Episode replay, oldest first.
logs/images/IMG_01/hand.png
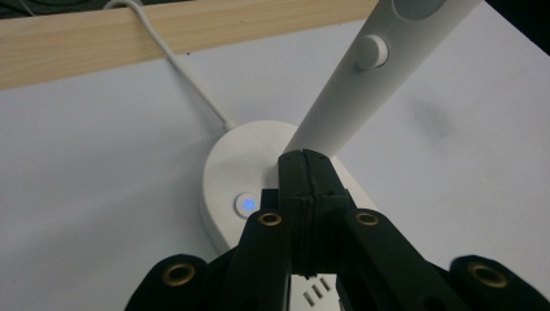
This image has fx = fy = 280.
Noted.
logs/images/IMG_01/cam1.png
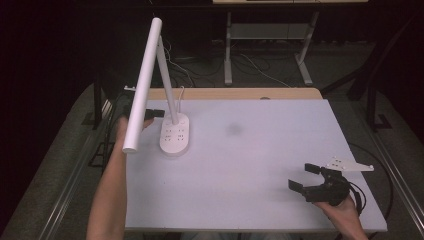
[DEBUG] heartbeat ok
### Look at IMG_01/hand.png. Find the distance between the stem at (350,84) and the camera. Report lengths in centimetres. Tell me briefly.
The camera is 9.5 centimeters from the stem at (350,84).

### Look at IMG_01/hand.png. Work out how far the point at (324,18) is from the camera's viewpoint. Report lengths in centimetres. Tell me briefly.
The depth is 37.3 centimeters.

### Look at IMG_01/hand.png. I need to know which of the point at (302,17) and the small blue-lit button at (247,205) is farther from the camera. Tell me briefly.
The point at (302,17) is more distant.

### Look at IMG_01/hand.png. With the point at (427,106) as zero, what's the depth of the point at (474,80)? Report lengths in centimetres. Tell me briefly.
The gap is 5.7 centimeters.

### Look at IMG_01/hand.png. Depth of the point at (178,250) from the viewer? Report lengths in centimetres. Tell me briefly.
Looks like 17.3 centimeters.

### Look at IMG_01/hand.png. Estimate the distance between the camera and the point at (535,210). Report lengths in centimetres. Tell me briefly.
Around 28.5 centimeters.

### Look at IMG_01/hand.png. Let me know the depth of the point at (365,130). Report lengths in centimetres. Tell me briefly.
Depth: 27.1 centimeters.

